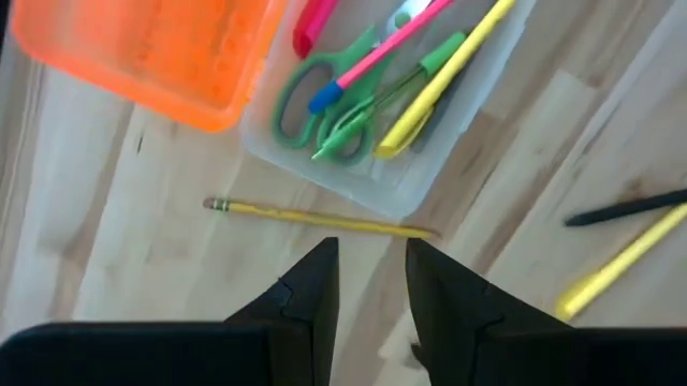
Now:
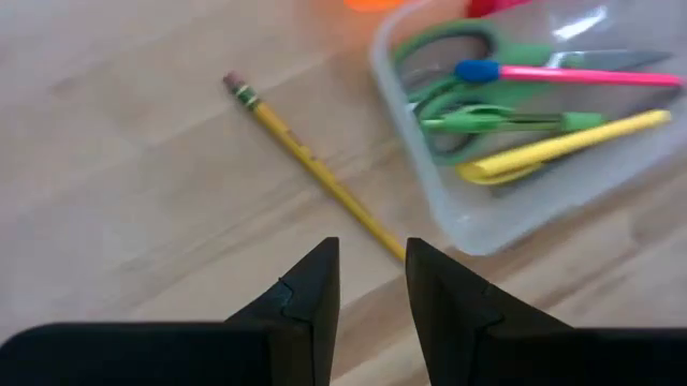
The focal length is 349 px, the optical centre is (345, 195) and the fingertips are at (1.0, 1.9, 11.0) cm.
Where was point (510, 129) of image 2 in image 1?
[391, 101]
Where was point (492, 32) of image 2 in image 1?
[320, 58]
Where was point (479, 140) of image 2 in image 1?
[368, 131]
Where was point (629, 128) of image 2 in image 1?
[490, 24]
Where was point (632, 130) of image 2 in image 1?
[493, 25]
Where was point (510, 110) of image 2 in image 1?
[372, 98]
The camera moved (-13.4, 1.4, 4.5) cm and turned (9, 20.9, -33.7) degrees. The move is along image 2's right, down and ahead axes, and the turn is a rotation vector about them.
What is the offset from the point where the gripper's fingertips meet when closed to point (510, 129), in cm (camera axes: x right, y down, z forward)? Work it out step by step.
In image 1: (391, 101)
Lens distortion: small
Without the rotation = (391, 101) rotated by (-9, -20.9, 33.7) degrees = (298, 159)
Shift in x = 298 − 510 = -212 px
Pixels from centre = 298 − 345 = -47 px
Depth = (focal length × move right − pixels from centre × move ahead) / shift = (349 × (-13.4) − (-47) × 4.5) / (-212) = (-4676.6 − (-211.5)) / (-212) = -4465.1 / (-212) = 21.1 cm
Right of the camera = (x − centre x) × depth / focal length = (510 − 345) × 21.1 / 349 = 10.0 cm
Down from the camera = (y − centre y) × depth / focal length = (129 − 195) × 21.1 / 349 = -4.0 cm
Offset = (right, down, depth) − fingertips = (10.0, -4.0, 21.1) − (1.0, 1.9, 11.0) = (9.0, -5.9, 10.1) cm
Is that point where the fingertips would close? no
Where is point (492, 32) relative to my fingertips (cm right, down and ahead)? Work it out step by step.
In image 1: (320, 58)
Lens distortion: small
Without the rotation = (320, 58) rotated by (-9, -20.9, 33.7) degrees = (264, 83)
Shift in x = 264 − 492 = -228 px
Pixels from centre = 264 − 345 = -81 px
Depth = (focal length × move right − pixels from centre × move ahead) / shift = (349 × (-13.4) − (-81) × 4.5) / (-228) = (-4676.6 − (-364.5)) / (-228) = -4312.1 / (-228) = 18.9 cm
Right of the camera ≈ 8.0 cm
Down from the camera ≈ -9.0 cm
Offset = (right, down, depth) − fingertips = (8.0, -9.0, 18.9) − (1.0, 1.9, 11.0) = (7.0, -10.9, 7.9) cm
Is that point where the fingertips would close? no
